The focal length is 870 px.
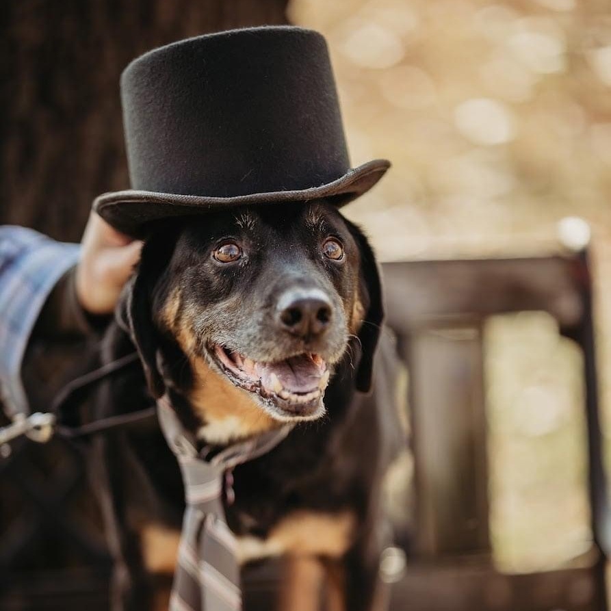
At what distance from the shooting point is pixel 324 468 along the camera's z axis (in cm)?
243

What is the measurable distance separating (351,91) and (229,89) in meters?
7.84

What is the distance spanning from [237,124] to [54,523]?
2.36 metres

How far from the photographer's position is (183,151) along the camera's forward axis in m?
2.03

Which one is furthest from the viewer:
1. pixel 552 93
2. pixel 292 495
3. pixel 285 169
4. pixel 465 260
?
pixel 552 93

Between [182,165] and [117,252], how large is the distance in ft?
1.69

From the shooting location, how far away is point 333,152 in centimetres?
210

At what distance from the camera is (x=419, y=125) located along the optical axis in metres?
9.70

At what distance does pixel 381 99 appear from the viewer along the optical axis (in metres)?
9.60

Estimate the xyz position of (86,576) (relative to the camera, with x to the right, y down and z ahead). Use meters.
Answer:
(-0.94, 1.16, 3.75)

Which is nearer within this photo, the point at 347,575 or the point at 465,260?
the point at 347,575

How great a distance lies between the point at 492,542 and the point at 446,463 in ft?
1.63

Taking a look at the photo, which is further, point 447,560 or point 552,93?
point 552,93

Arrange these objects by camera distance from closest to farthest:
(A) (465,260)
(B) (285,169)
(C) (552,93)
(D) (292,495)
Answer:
(B) (285,169) < (D) (292,495) < (A) (465,260) < (C) (552,93)

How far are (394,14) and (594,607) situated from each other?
7149mm

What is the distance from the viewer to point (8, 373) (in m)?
2.78

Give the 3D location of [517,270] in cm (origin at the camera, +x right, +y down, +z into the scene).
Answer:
(86, -14, 354)

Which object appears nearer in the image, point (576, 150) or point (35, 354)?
point (35, 354)

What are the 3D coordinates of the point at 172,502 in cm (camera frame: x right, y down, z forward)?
(-38, 57, 251)

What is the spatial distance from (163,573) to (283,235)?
111 centimetres

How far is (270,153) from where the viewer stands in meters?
2.01

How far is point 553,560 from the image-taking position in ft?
13.6

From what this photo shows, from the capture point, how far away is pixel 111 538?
2732 mm
